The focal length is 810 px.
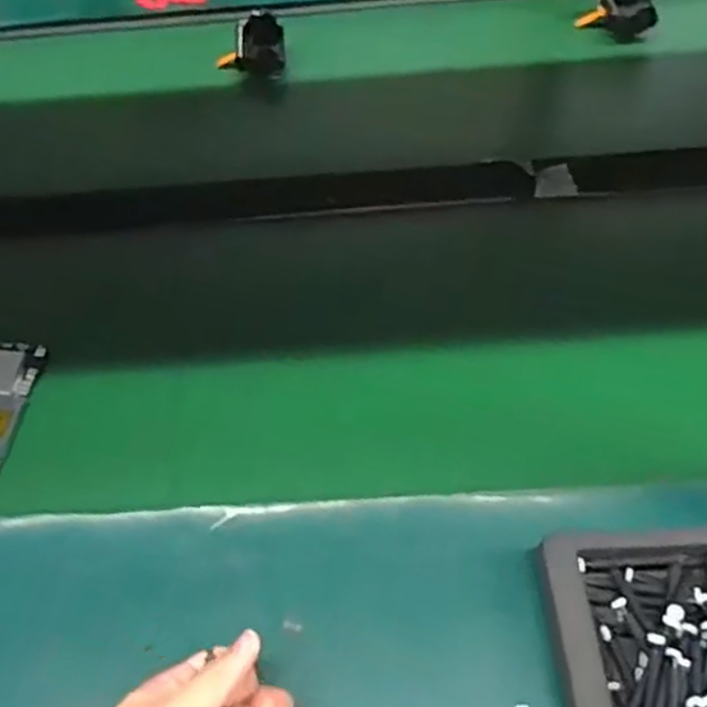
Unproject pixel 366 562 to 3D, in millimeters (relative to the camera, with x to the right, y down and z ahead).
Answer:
(5, 139, 557)

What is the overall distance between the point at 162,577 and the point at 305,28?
0.619m

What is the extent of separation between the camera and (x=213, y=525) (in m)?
0.571

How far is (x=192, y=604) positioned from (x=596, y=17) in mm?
749

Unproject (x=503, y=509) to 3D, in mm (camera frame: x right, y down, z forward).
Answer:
(98, 104, 568)

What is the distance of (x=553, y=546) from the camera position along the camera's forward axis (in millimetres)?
528

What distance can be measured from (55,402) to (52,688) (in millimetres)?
215

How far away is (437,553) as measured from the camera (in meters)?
0.553

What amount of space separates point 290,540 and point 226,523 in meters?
0.046

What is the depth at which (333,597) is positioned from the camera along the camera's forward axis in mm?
547

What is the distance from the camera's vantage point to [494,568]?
54.5cm

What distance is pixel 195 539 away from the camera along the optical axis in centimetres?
56.7

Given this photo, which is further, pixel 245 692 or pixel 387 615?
pixel 387 615

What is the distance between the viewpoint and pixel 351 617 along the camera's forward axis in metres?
0.537

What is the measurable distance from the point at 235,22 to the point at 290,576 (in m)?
0.619

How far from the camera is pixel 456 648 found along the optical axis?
0.519 metres

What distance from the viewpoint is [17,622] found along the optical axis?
0.536 metres

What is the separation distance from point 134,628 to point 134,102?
1.907 feet

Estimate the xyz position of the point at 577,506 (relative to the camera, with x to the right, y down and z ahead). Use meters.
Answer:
(0.147, 0.101, 0.567)

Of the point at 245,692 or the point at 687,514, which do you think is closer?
the point at 245,692
